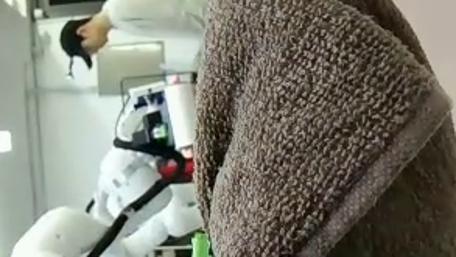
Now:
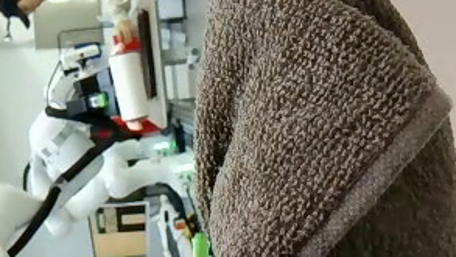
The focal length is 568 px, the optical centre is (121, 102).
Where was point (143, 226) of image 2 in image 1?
out of view
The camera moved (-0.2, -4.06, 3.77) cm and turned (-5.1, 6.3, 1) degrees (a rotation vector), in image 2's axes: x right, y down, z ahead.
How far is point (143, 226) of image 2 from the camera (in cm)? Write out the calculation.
Match in image 1: out of view, so can't triangulate
Depth ≈ 321.4 cm
